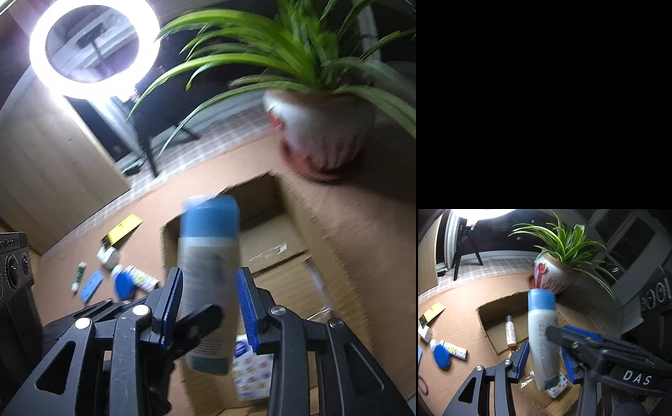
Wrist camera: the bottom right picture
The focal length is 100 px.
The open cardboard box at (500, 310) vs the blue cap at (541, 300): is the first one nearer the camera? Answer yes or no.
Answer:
No
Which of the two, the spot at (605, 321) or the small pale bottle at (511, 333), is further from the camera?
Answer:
The spot at (605, 321)
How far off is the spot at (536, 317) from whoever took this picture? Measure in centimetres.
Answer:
Around 12.2 centimetres
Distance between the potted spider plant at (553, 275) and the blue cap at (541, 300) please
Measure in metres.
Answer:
Around 0.171 metres
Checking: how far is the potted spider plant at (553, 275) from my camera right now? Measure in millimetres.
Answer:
Around 264 millimetres
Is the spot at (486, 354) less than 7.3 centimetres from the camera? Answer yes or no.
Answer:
No
